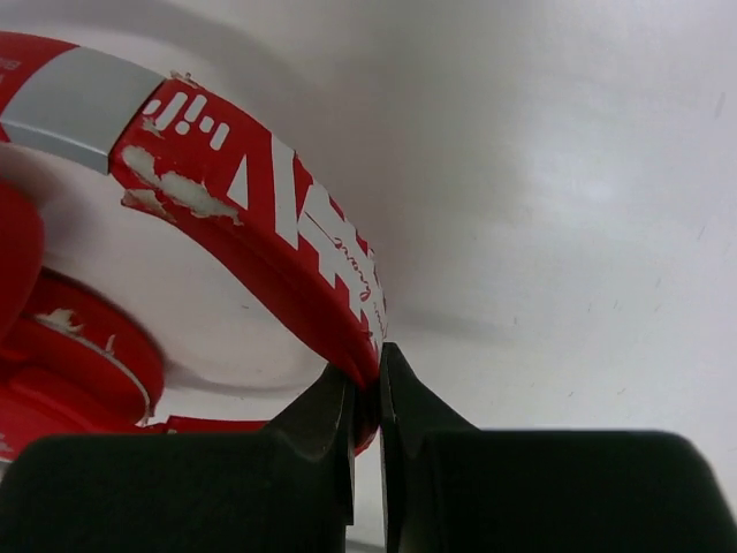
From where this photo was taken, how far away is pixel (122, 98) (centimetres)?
Approximately 7.8 centimetres.
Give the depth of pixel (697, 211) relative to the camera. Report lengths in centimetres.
It's about 11.6 centimetres away.
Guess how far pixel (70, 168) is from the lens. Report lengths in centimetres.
About 13.7 centimetres.
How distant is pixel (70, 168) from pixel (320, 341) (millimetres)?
Around 98 millimetres.
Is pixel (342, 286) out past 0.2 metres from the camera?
Nope
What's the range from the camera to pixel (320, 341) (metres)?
0.109 metres, roughly.
